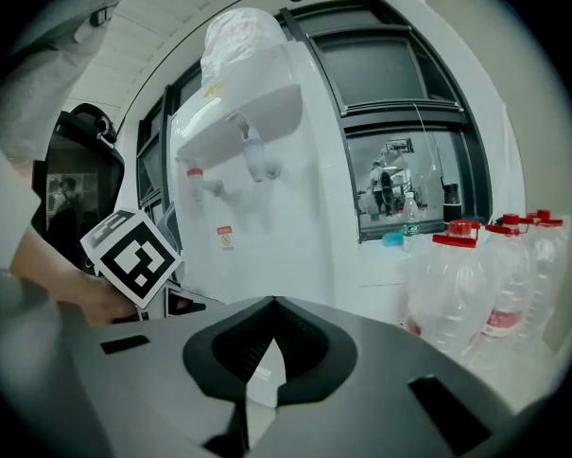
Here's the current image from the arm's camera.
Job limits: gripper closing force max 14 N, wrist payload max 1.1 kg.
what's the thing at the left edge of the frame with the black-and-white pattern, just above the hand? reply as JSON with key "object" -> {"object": "cube with a black-and-white fiducial marker"}
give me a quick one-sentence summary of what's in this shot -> A fisheye view over a gripper shows a white wall unit with two taps, large clear plastic bottles with red caps on the right, dark-framed windows, and a cube with a black-and-white marker on the left.
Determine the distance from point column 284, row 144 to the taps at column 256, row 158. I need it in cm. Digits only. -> 5.6
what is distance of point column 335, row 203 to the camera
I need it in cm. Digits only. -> 13.7
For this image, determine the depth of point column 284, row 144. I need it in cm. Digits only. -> 17.1
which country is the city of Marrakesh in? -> Morocco
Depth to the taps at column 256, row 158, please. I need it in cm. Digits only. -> 14.0
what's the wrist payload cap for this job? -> 1.1 kg
